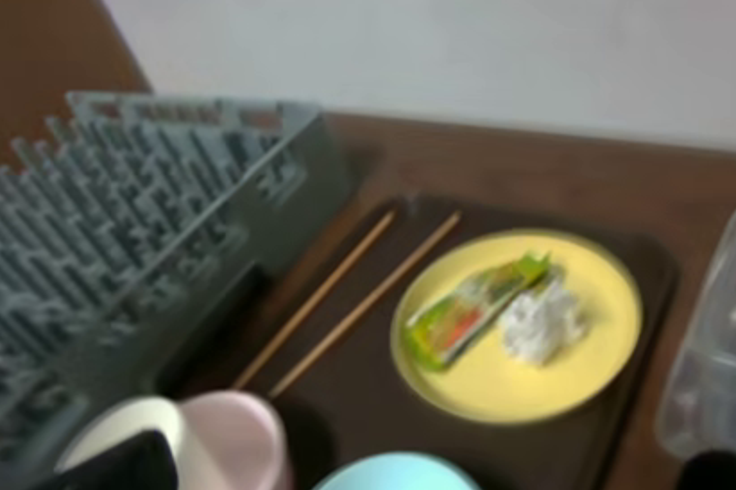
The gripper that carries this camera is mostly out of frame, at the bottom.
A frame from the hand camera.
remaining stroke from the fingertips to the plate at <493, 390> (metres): 0.266
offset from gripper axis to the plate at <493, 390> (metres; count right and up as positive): 0.029, -0.180
